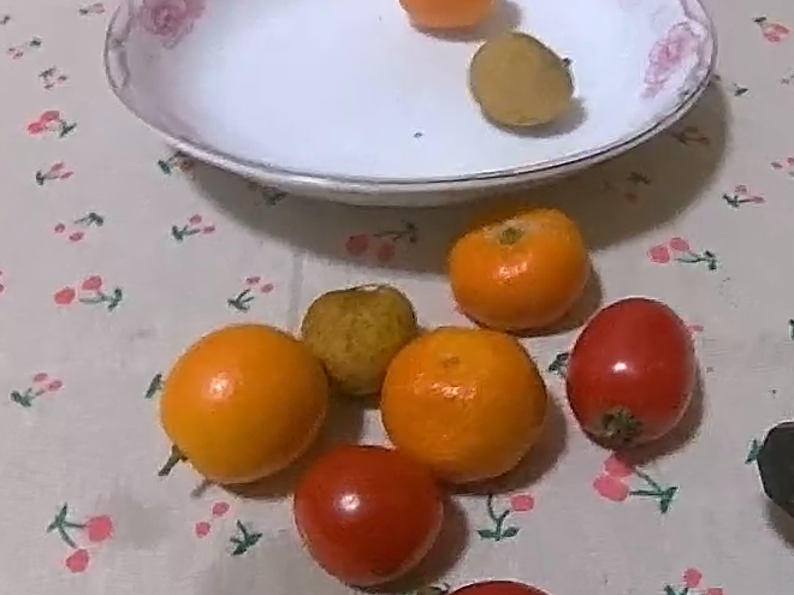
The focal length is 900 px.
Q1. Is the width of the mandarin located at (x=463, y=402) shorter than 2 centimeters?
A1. No.

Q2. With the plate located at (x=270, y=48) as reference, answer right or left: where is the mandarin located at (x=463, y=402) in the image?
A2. right

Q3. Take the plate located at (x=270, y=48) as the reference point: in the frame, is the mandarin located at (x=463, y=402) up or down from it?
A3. down

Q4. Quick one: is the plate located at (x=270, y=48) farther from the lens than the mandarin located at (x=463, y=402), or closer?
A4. farther

